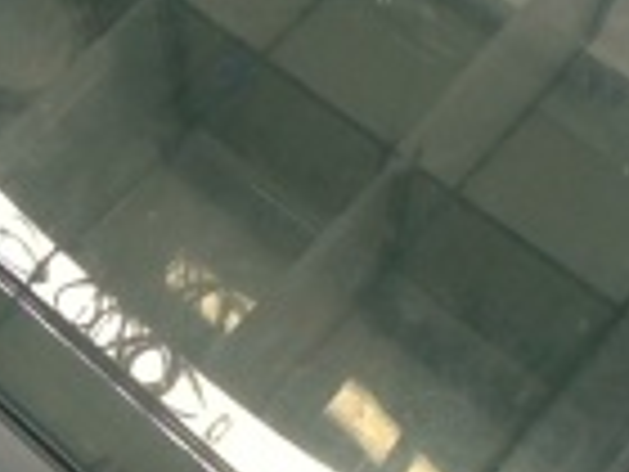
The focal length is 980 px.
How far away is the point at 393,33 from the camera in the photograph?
20.5 centimetres

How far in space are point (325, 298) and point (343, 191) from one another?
0.018 metres

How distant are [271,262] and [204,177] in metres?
0.022

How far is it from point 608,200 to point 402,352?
0.162 ft

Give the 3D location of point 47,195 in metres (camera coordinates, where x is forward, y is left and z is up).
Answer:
(0.165, 0.046, 0.007)

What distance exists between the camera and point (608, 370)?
4.99 inches

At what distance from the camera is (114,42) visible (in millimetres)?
157

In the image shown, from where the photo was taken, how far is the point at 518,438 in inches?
4.81

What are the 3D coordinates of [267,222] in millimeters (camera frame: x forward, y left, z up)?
(186, 9, 2)

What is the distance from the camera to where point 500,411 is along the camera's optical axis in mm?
170

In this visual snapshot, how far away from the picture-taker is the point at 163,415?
0.123 m

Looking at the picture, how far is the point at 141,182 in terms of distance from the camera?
0.188 m

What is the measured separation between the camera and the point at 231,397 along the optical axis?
12.8cm

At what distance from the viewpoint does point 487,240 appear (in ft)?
0.478

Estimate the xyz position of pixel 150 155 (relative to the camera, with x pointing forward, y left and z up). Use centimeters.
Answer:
(18.6, 3.1, 1.5)
